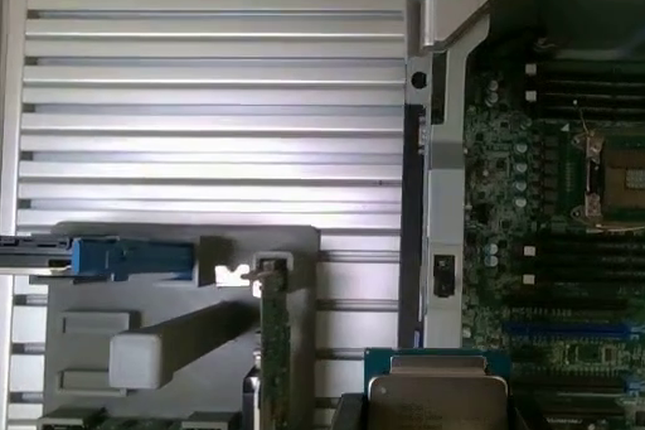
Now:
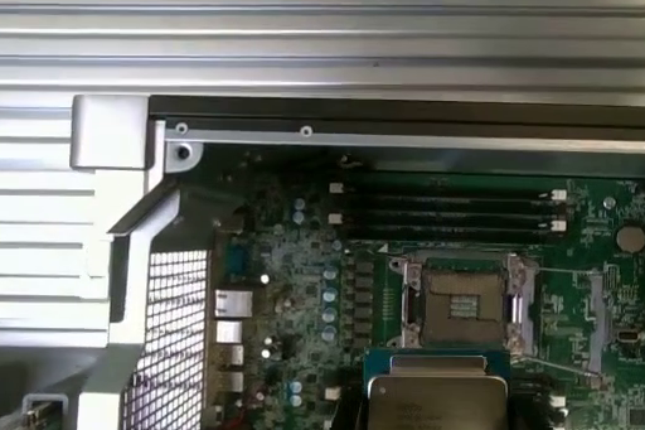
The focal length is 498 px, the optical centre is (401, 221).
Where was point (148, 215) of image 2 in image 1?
[462, 35]
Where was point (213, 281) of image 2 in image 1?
hidden
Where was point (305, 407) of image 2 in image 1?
[497, 270]
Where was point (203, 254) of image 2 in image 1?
hidden
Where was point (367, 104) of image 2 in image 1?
out of view
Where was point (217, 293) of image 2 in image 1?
hidden
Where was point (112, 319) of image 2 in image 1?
[434, 121]
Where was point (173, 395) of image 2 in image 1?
hidden
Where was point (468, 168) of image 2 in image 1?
out of view
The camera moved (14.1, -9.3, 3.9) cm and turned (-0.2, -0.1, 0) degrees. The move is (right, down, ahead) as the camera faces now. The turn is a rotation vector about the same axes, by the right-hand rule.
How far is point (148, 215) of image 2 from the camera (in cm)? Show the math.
In image 1: (462, 35)
Lens distortion: small
Corrected for the turn = (462, 35) rotated by (0.2, 0.1, 0) degrees = (463, 33)
Disparity in x = 463 − 148 = 315 px
Pixels from centre = 463 − 401 = 62 px
Depth = (focal length × move right − pixels from centre × move ahead) / disparity = (498 × 14.1 − 62 × 3.9) / 315 = (7021.8 − 241.8) / 315 = 6780 / 315 = 21.5 cm
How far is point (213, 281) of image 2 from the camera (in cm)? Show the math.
In image 1: hidden, so can't triangulate
Estimated depth ≈ 31.5 cm
